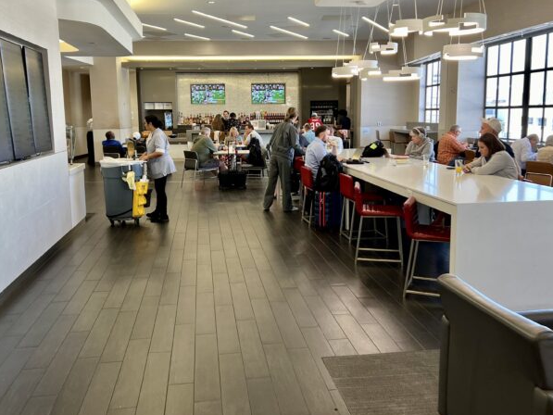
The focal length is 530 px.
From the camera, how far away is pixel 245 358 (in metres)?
3.35

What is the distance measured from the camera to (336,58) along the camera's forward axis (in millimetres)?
17158

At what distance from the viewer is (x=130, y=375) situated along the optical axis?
10.3ft

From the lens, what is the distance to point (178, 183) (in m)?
11.8

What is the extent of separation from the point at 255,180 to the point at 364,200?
6.11 metres

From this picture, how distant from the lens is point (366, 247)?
5.95m

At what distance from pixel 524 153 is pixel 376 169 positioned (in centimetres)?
335

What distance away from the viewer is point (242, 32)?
576 inches

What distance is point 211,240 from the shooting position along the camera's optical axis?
647 centimetres

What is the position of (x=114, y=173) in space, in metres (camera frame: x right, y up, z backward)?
(-2.18, 0.46, -7.09)

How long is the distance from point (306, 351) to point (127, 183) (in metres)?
4.54

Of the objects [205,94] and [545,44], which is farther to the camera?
[205,94]

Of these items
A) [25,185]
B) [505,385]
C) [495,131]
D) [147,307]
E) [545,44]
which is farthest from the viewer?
[545,44]

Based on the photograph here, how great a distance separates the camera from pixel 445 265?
532 cm

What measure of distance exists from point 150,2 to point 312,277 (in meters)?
7.72

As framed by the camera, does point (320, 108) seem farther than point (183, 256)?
Yes

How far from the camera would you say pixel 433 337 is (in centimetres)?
362

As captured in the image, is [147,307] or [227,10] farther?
[227,10]

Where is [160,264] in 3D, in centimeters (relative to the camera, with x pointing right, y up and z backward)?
(-120, -59, -549)

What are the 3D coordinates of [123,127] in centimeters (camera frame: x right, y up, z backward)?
(-468, 246, -1612)

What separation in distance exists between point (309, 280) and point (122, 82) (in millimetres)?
13473

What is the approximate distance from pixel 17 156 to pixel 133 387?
116 inches

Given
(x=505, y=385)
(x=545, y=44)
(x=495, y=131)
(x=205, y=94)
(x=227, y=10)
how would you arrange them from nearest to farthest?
1. (x=505, y=385)
2. (x=495, y=131)
3. (x=545, y=44)
4. (x=227, y=10)
5. (x=205, y=94)
